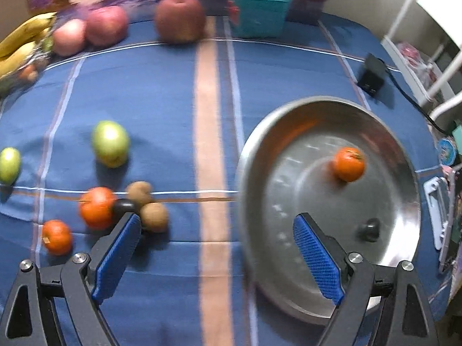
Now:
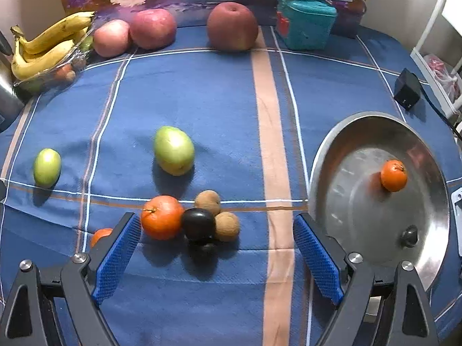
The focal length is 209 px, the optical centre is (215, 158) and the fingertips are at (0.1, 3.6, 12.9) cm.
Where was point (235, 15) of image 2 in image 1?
[181, 6]
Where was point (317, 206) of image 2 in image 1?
[248, 197]
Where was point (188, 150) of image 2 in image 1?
[122, 142]
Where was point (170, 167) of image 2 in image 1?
[105, 159]
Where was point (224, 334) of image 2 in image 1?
[165, 328]
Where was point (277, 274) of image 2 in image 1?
[212, 267]
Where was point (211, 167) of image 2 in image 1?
[146, 159]
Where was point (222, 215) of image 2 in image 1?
[149, 205]
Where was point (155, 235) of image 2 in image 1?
[90, 225]
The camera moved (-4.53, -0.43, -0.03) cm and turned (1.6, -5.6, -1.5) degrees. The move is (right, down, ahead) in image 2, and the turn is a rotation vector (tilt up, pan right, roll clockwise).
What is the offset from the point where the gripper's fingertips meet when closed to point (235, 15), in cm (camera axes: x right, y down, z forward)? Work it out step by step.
In image 1: (181, 6)
Lens distortion: too large to triangulate
Depth ≈ 23.1 cm
Right of the camera ≈ 2.8 cm
Down from the camera ≈ -19.2 cm
Offset = (right, down, depth) - fingertips = (2.8, -19.2, 23.1) - (0.1, 3.6, 12.9) = (2.7, -22.8, 10.2) cm
Between the fingers? no
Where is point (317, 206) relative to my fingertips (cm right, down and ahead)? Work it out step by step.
In image 1: (248, 197)
Lens distortion: too large to triangulate
Depth ≈ 16.0 cm
Right of the camera ≈ 8.7 cm
Down from the camera ≈ 4.2 cm
Offset = (right, down, depth) - fingertips = (8.7, 4.2, 16.0) - (0.1, 3.6, 12.9) = (8.6, 0.6, 3.1) cm
Between the fingers? no
